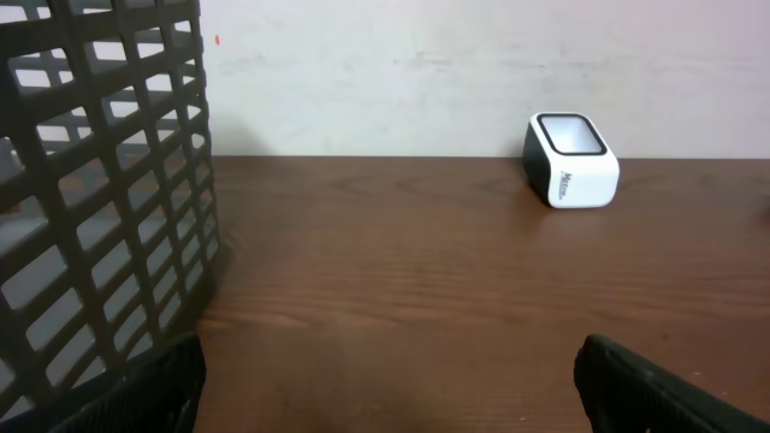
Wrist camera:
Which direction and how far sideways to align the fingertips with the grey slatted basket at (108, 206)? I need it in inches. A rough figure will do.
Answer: 6 inches left
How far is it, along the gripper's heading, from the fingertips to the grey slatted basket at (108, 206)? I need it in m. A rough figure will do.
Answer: Roughly 0.11 meters
